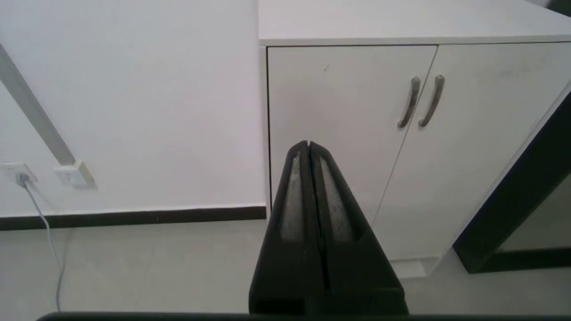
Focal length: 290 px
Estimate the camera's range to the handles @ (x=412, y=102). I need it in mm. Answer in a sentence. The handles @ (x=412, y=102) lies at roughly 453mm from the camera.
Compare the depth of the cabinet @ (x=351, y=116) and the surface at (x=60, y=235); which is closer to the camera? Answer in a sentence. The nearer to the camera, of the cabinet @ (x=351, y=116) and the surface at (x=60, y=235), is the cabinet @ (x=351, y=116).
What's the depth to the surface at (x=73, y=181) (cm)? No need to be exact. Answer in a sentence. The distance from the camera to the surface at (x=73, y=181) is 86cm.
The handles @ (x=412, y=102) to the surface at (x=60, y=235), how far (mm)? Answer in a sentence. The direct distance between the handles @ (x=412, y=102) and the surface at (x=60, y=235) works out to 1176mm.
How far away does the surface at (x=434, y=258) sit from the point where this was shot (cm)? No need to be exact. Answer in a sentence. Along the camera's viewing axis, the surface at (x=434, y=258) is 86cm out.
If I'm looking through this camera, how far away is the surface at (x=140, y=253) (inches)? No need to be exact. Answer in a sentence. The surface at (x=140, y=253) appears at a camera distance of 38in.
